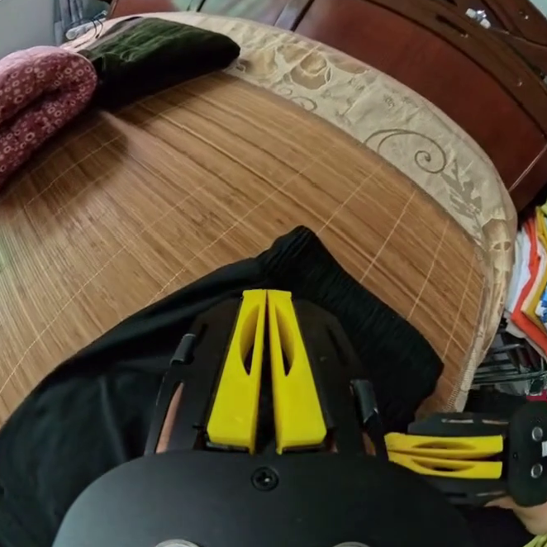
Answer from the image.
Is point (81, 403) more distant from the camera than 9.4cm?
Yes

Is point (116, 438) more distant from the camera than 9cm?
Yes

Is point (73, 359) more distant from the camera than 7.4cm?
Yes

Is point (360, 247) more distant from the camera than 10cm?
Yes

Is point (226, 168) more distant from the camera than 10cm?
Yes

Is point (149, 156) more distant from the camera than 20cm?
Yes

